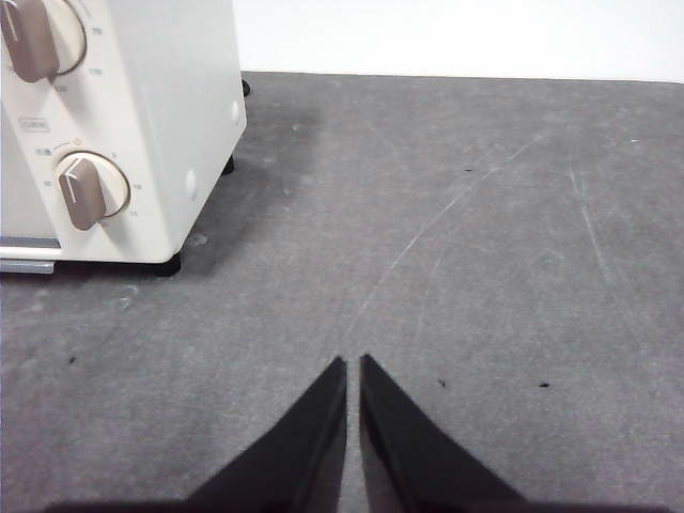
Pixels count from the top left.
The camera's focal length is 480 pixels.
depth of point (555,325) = 28.0 centimeters
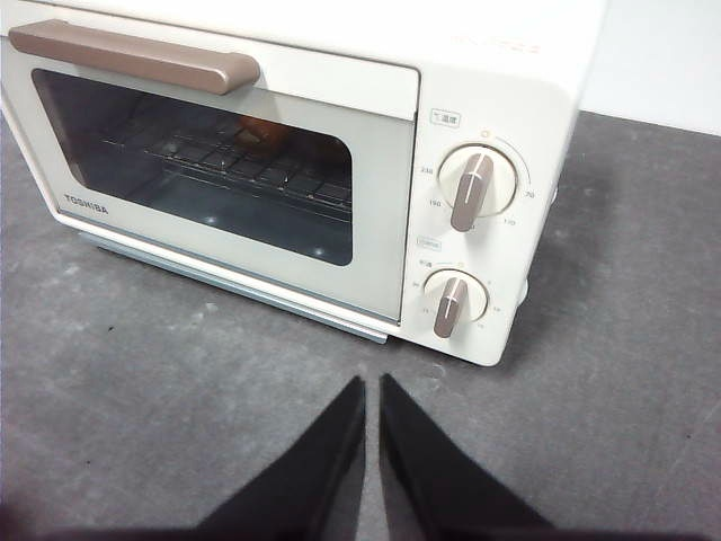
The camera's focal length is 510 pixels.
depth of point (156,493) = 27.5 centimeters
